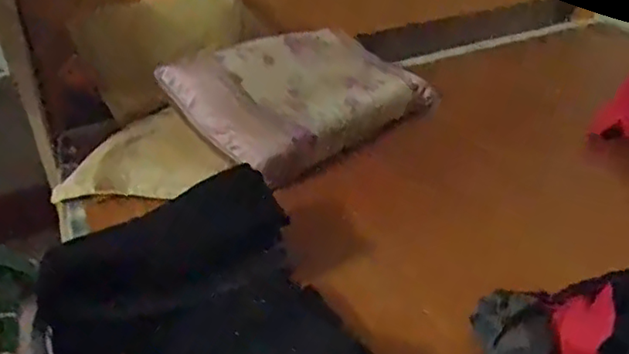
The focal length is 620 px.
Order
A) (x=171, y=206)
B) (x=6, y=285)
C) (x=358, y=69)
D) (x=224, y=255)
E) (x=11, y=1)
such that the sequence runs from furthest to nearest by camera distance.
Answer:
1. (x=358, y=69)
2. (x=11, y=1)
3. (x=171, y=206)
4. (x=224, y=255)
5. (x=6, y=285)

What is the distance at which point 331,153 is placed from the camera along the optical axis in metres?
1.379

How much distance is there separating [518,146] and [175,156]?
80.4cm

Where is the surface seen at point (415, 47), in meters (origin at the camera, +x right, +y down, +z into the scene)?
(0.332, -0.426, 2.031)

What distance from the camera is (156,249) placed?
96.8 cm

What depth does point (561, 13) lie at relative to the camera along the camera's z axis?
6.767ft

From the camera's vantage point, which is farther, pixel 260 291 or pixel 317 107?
pixel 317 107

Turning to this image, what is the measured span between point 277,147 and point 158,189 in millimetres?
265

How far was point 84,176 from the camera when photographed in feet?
4.453

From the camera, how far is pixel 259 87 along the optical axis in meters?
1.448

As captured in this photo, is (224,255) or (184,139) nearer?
(224,255)

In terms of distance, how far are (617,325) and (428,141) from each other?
76.6 centimetres

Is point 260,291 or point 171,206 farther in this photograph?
point 171,206

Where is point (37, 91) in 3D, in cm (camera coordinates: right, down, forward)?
(-65.4, -20.2, 145.6)

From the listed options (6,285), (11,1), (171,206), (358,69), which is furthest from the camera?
(358,69)

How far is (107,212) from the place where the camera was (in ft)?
4.181

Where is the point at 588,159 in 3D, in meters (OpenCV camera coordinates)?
(0.611, -0.039, 1.375)

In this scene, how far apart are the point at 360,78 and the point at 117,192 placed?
0.647 m

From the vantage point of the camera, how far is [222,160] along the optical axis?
1315 millimetres

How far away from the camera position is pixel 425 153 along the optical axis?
1447 mm

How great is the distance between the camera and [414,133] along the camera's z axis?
1.510m

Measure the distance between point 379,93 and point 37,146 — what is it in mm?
846

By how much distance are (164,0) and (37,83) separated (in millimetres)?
380
